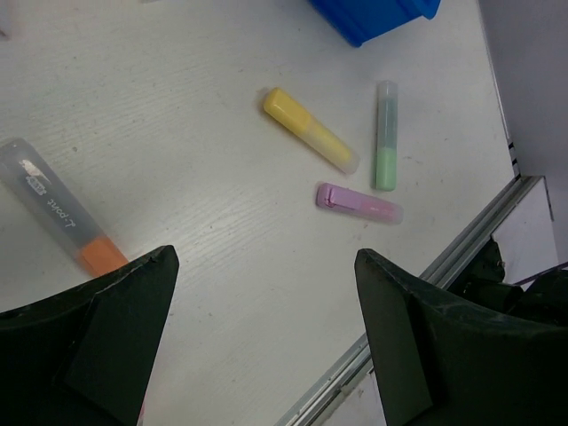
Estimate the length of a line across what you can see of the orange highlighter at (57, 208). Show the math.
Real size: about 2.6 cm
Edge pixels: (41, 223), (73, 195)
Size in the image = sqrt((73 - 41)^2 + (223 - 195)^2) = 43 px
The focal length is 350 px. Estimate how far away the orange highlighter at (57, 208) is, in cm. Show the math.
Depth = focal length * real size / size in the image = 350 * 2.6 / 43 = 21.2 cm
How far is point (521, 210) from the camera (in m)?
0.575
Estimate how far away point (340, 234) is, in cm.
36.0
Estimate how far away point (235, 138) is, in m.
0.291
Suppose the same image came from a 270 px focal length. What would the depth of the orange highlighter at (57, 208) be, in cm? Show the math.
Depth = focal length * real size / size in the image = 270 * 2.6 / 43 = 16.3 cm
